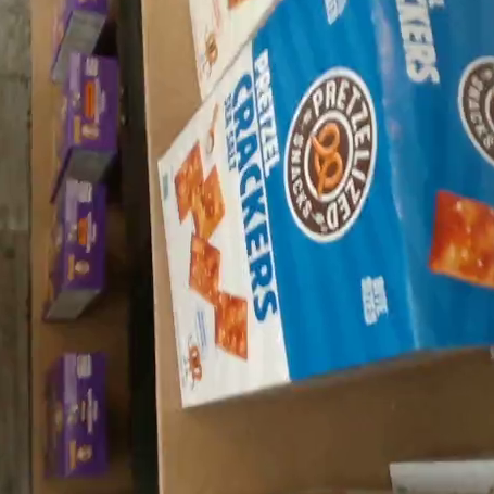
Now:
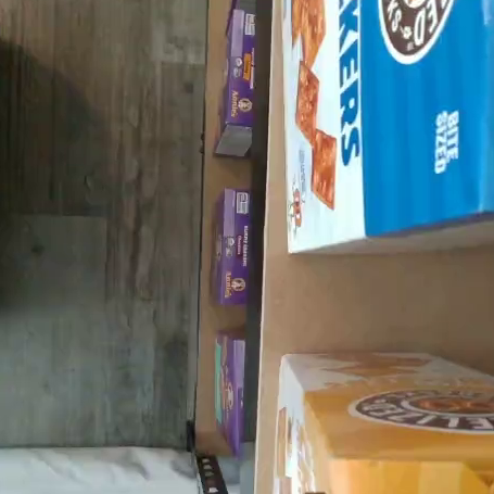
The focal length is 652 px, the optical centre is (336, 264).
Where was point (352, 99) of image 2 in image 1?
[264, 267]
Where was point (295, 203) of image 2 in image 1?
[193, 358]
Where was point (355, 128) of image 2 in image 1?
[270, 290]
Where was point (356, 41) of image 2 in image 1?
[265, 222]
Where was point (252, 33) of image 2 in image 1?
[88, 199]
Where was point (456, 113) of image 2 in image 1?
[380, 278]
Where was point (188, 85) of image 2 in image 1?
[9, 251]
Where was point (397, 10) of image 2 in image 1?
[307, 202]
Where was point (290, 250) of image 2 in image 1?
[185, 404]
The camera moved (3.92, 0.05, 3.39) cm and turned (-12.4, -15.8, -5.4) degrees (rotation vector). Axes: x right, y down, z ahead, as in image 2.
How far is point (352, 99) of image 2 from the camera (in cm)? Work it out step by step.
Same point in image 1: (264, 267)
Lens distortion: small
Corrected for the turn = (264, 267) rotated by (12.4, 15.8, 5.4) degrees = (453, 124)
Shift in x = 453 − 352 = 101 px
Pixels from centre = 453 − 336 = 117 px
Depth = (focal length × move right − pixels from centre × move ahead) ÷ shift = (652 × 3.92 − 117 × 3.39) ÷ 101 = (2555.84 − 396.63) ÷ 101 = 2159.21 ÷ 101 = 21.4 cm
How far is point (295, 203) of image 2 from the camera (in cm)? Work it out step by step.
Same point in image 1: (193, 358)
Lens distortion: small
Corrected for the turn = (193, 358) rotated by (12.4, 15.8, 5.4) degrees = (374, 210)
Shift in x = 374 − 295 = 79 px
Pixels from centre = 374 − 336 = 38 px
Depth = (focal length × move right − pixels from centre × move ahead) ÷ shift = (652 × 3.92 − 38 × 3.39) ÷ 79 = (2555.84 − 128.82) ÷ 79 = 2427.02 ÷ 79 = 30.7 cm
